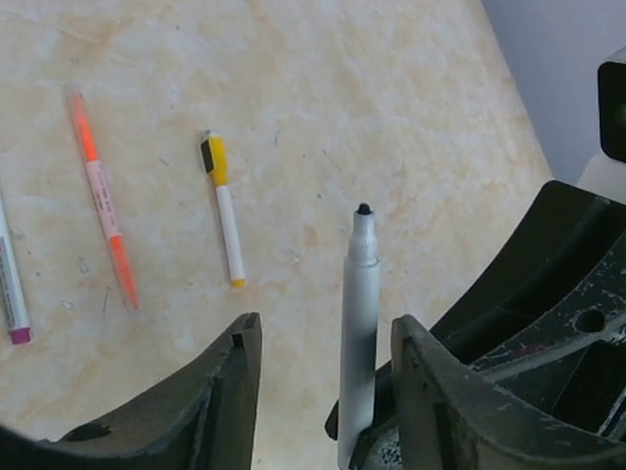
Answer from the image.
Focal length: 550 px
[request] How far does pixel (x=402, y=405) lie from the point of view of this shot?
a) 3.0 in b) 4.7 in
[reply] b
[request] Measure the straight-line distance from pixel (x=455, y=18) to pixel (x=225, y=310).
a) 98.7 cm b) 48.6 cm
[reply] b
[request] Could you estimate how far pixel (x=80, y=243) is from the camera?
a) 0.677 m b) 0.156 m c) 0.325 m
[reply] c
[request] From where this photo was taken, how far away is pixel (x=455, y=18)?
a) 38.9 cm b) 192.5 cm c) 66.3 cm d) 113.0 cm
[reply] c
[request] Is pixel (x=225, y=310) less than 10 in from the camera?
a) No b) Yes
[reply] a
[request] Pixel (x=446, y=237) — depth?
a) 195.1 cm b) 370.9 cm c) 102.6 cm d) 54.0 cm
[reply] d
